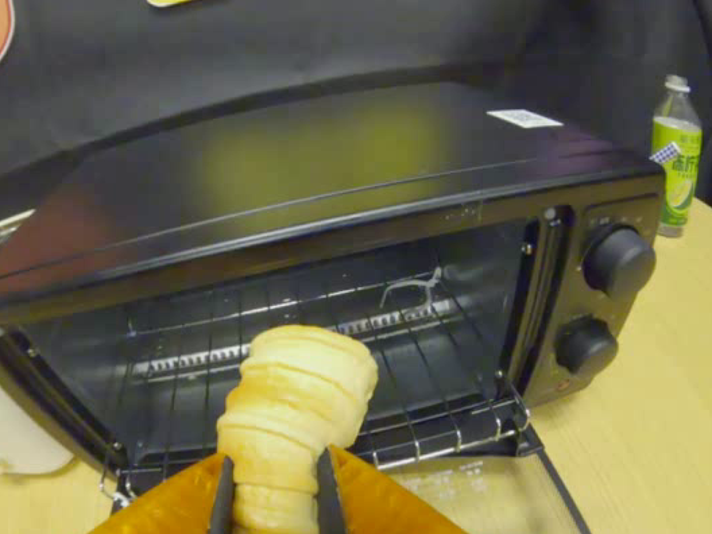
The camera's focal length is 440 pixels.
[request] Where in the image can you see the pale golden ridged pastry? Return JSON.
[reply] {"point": [290, 418]}
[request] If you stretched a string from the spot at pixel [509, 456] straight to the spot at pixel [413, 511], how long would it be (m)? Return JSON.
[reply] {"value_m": 0.142}
